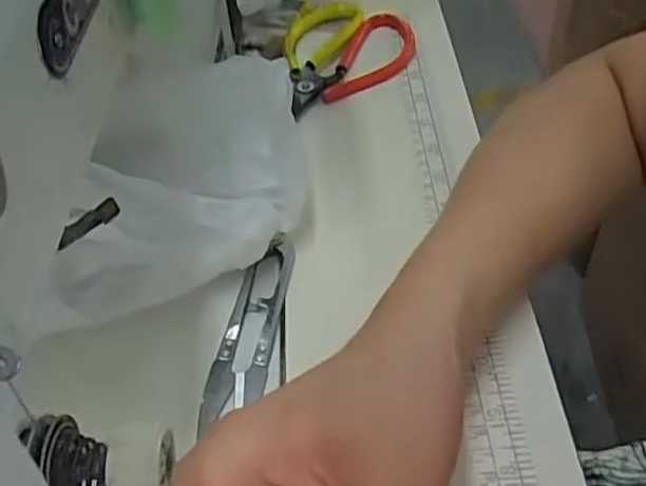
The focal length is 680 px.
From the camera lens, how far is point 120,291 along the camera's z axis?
32.4 cm

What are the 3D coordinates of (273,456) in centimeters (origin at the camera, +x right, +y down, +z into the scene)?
(-1.4, 6.2, 19.7)

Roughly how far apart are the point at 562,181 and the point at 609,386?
661 mm

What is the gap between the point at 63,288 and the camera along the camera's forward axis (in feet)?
1.04

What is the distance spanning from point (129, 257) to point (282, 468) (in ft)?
0.51

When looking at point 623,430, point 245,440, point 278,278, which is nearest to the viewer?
point 245,440

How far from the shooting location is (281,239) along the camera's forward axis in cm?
35.5

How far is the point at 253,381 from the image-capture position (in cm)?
31.0

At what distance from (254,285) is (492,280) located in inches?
4.76

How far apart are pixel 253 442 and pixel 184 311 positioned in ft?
0.47

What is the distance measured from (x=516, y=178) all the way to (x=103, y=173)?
184 mm

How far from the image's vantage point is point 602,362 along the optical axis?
2.888 feet

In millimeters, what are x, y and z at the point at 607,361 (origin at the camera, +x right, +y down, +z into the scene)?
(367, 153, 878)

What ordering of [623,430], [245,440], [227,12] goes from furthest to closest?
[623,430] → [227,12] → [245,440]

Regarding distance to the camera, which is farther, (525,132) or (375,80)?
(375,80)

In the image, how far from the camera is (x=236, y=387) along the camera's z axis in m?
0.31

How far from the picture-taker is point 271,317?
1.093 feet

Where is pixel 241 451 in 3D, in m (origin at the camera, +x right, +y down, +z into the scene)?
(-0.024, 0.060, 0.196)

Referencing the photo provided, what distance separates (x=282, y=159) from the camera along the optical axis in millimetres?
349

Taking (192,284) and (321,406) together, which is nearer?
(321,406)

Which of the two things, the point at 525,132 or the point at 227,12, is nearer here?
the point at 525,132

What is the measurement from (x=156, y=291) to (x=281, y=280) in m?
0.06

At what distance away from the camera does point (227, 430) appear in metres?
0.20
